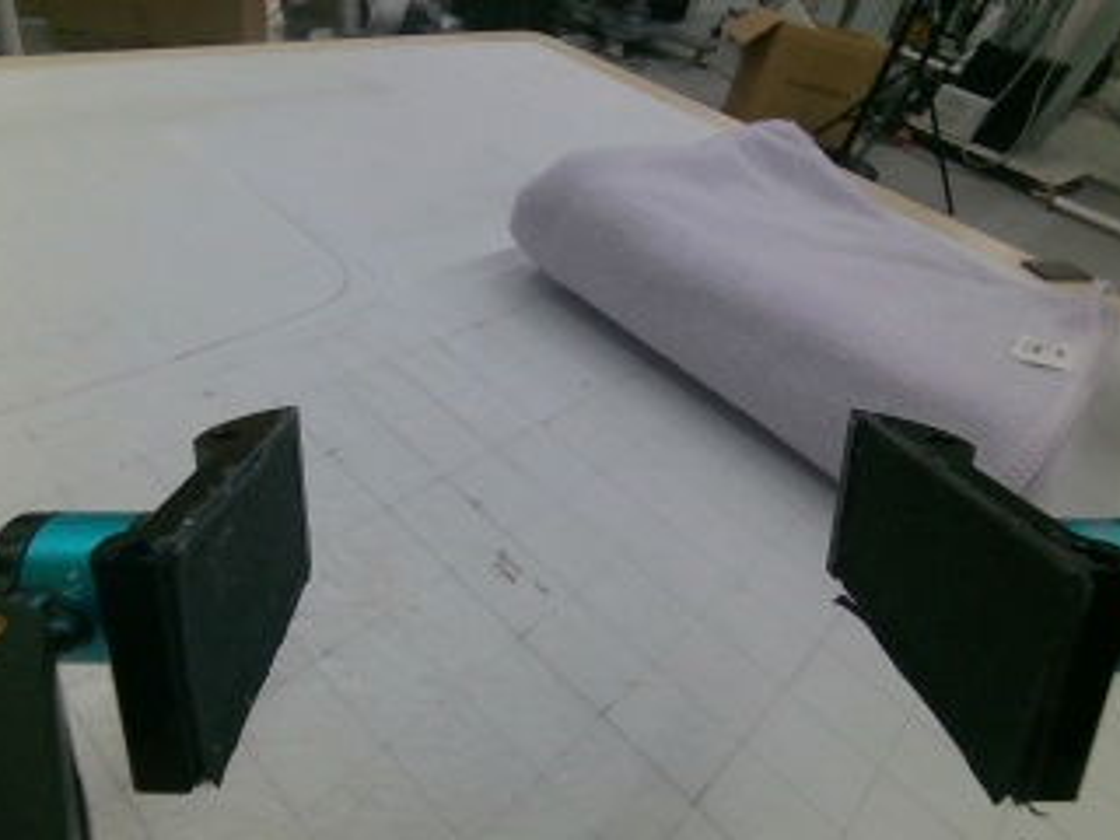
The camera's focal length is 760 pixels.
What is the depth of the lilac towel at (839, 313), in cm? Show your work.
Actual span ≈ 17.5 cm
Opposite edges: (556, 165), (1064, 431)
Span in pixels = √((1064 - 556)² + (431 - 165)²) = 573 px
Depth = focal length × actual span / span in pixels = 760 × 17.5 / 573 = 23.2 cm
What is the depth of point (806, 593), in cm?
19.8
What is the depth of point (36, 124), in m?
0.312
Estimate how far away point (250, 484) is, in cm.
8.2
